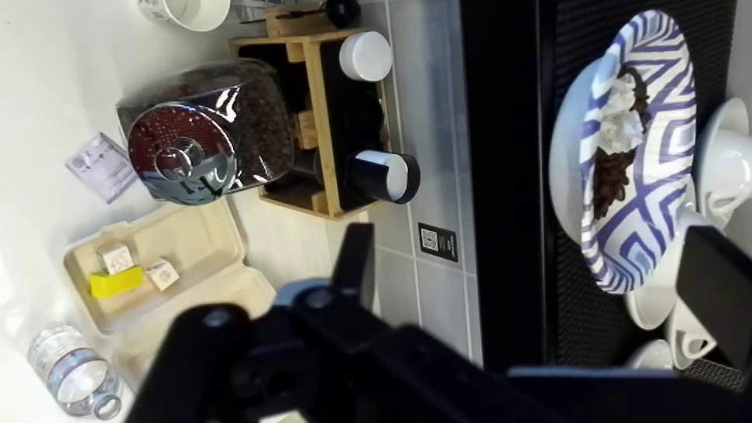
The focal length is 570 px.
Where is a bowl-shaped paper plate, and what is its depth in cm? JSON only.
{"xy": [623, 239], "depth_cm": 34.2}
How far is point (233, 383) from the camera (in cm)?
9.8
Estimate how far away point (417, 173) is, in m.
0.788
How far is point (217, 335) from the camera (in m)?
0.102
